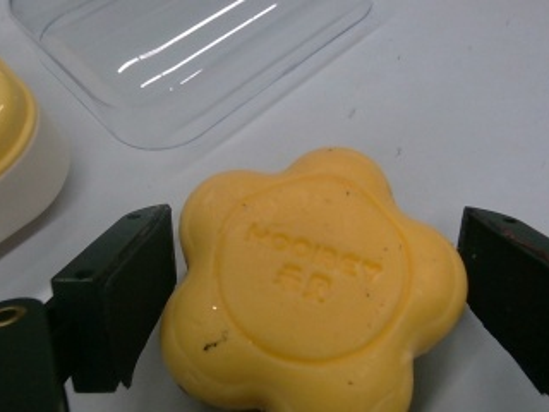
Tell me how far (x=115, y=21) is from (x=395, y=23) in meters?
0.120

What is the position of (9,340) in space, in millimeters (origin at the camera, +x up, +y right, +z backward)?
(-20, -39, -54)

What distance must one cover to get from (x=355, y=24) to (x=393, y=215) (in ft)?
0.369

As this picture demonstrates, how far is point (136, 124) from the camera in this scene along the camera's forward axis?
0.436 ft

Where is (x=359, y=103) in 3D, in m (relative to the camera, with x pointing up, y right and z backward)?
(0.038, 0.031, -0.137)

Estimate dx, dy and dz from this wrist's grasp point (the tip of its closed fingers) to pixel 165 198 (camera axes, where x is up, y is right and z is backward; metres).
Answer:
(0.010, -0.045, -0.006)

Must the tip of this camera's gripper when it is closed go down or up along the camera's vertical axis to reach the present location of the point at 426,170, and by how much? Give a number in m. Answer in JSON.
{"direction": "up", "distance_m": 0.019}

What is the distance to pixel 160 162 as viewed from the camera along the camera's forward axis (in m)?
0.125

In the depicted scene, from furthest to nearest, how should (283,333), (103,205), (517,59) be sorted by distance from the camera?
(517,59) > (103,205) > (283,333)

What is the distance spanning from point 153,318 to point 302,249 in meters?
0.036

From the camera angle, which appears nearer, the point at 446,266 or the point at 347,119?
the point at 446,266

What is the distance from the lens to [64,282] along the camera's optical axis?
61 mm

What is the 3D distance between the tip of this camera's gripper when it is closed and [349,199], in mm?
37

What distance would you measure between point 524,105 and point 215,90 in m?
0.115

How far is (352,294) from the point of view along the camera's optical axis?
0.069m

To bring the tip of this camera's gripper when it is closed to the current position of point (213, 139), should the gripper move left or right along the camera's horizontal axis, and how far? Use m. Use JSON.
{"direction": "left", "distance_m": 0.032}

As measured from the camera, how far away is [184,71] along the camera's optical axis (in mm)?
145

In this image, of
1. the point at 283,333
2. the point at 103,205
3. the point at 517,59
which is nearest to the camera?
the point at 283,333

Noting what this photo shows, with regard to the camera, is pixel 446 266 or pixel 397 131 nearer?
pixel 446 266

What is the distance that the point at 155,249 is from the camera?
0.262 feet

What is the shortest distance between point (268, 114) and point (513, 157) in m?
0.086

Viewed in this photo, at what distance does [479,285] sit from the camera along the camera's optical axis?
3.24 inches

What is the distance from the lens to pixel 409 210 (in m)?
0.116

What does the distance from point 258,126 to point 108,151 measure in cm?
5.2

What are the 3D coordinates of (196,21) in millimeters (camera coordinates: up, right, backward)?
(79, -34, -160)

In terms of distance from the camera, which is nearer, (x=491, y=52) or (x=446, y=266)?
(x=446, y=266)

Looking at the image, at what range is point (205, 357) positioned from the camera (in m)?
0.066
